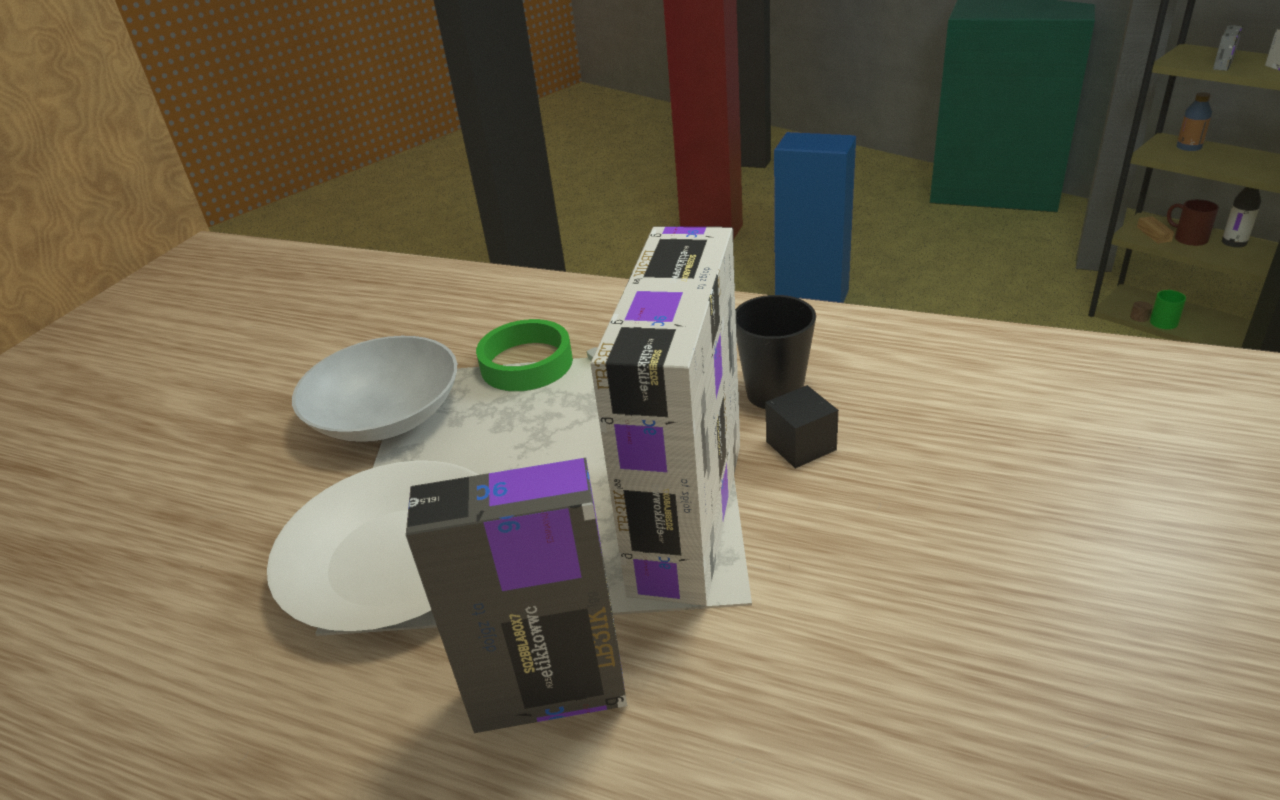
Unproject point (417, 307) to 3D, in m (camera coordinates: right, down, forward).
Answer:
(-0.248, -0.103, 1.010)

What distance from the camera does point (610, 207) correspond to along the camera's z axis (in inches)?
130.65

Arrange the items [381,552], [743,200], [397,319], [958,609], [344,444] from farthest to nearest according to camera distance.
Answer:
1. [743,200]
2. [397,319]
3. [344,444]
4. [381,552]
5. [958,609]

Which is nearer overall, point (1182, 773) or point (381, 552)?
point (1182, 773)

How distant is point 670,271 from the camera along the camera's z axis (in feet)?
1.965

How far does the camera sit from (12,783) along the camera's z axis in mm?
569

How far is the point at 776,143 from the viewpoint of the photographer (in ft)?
12.016

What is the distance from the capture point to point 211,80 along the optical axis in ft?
10.930

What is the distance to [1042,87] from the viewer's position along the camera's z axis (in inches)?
108.52

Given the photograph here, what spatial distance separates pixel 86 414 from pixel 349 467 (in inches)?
12.47

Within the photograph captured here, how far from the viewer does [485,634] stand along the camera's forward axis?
1.687ft

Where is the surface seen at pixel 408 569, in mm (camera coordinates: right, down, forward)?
(-173, 126, 677)

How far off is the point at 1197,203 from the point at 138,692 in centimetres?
248.4

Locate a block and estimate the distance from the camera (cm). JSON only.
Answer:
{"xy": [801, 426], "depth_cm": 71.3}

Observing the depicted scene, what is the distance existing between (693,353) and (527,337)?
426 mm

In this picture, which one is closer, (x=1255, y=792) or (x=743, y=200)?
(x=1255, y=792)

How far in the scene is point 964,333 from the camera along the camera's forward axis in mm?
868

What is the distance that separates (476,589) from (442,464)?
26.4 centimetres
